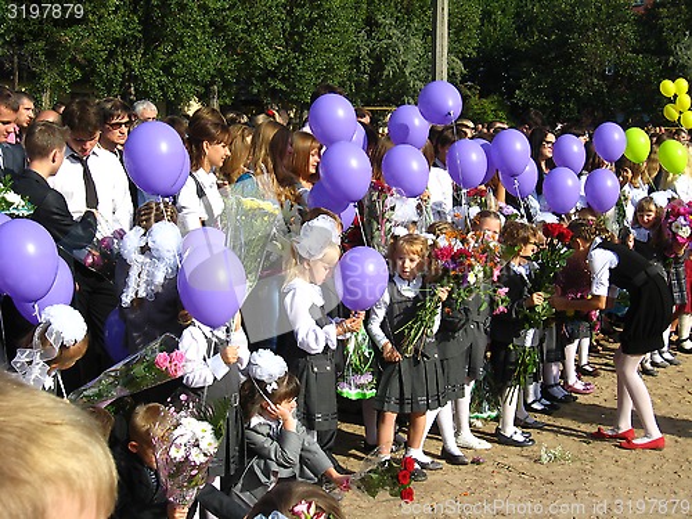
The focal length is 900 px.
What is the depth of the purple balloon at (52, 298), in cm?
392.2
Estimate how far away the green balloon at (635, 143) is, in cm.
816.4
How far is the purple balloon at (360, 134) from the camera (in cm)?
667.0
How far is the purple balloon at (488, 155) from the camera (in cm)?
705.9
